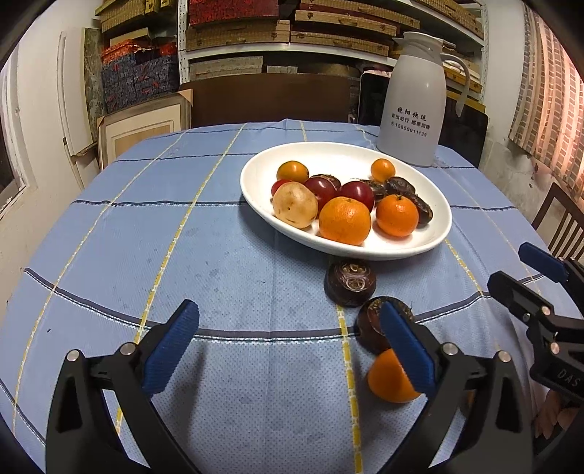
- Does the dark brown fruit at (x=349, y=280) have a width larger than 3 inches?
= nope
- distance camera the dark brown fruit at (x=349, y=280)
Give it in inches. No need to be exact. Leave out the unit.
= 6
